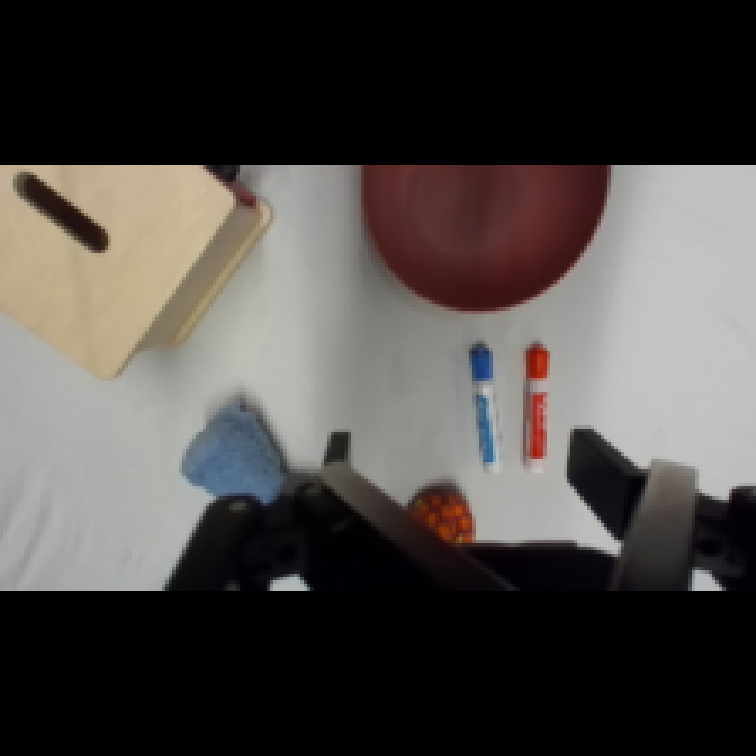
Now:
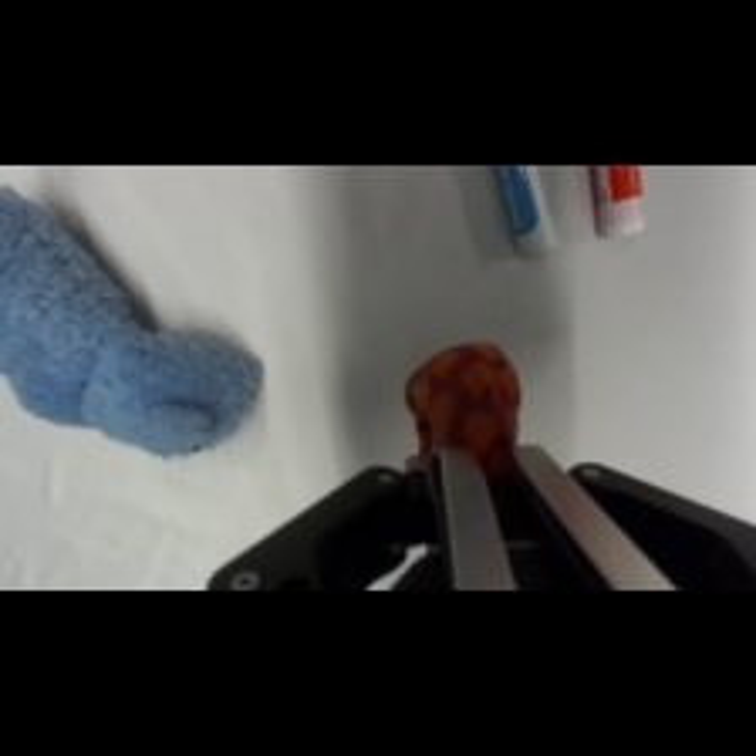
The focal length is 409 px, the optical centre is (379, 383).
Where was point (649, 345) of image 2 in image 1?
[540, 519]
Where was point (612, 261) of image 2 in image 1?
[528, 478]
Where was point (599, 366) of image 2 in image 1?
[514, 525]
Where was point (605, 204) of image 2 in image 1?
[528, 456]
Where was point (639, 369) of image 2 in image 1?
[534, 529]
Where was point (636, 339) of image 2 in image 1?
[534, 515]
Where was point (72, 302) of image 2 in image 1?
[269, 475]
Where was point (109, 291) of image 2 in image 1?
[279, 463]
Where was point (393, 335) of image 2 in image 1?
[413, 494]
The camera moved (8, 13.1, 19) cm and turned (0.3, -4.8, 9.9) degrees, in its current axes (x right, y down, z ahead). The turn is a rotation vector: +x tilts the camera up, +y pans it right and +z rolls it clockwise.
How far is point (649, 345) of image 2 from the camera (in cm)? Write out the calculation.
In image 1: (540, 519)
Lens distortion: small
Without the rotation = (540, 519) rotated by (-0.3, 4.8, -9.9) degrees = (604, 493)
Shift in y = 493 - 345 = 148 px
Pixels from centre = 493 - 383 = 110 px
Depth = (focal length × move down - pixels from centre × move ahead) / shift = (409 × 13.1 - 110 × 19) / 148 = (5357.9 - 2090) / 148 = 3267.9 / 148 = 22.1 cm
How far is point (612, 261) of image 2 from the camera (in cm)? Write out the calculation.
In image 1: (528, 478)
Lens distortion: small
Without the rotation = (528, 478) rotated by (-0.3, 4.8, -9.9) degrees = (583, 453)
Shift in y = 453 - 261 = 192 px
Pixels from centre = 453 - 383 = 70 px
Depth = (focal length × move down - pixels from centre × move ahead) / shift = (409 × 13.1 - 70 × 19) / 192 = (5357.9 - 1330) / 192 = 4027.9 / 192 = 21.0 cm
